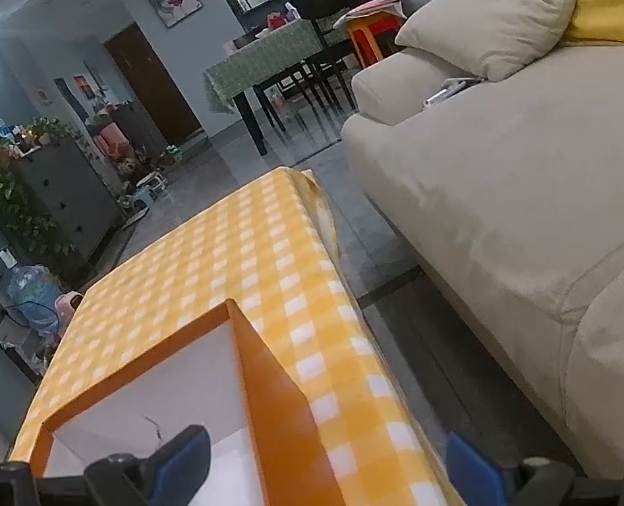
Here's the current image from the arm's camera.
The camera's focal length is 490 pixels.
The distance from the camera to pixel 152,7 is 4398mm.
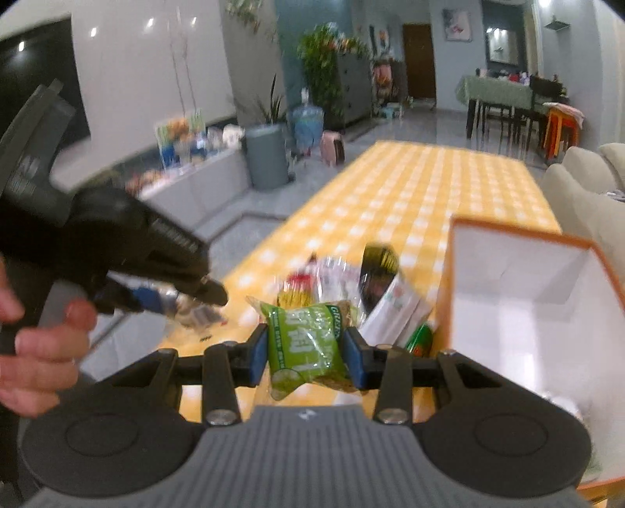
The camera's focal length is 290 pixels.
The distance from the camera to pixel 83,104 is 891mm.
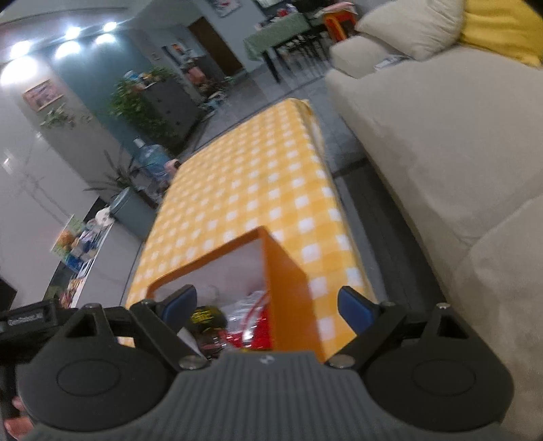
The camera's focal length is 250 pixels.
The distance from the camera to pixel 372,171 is 1008mm.
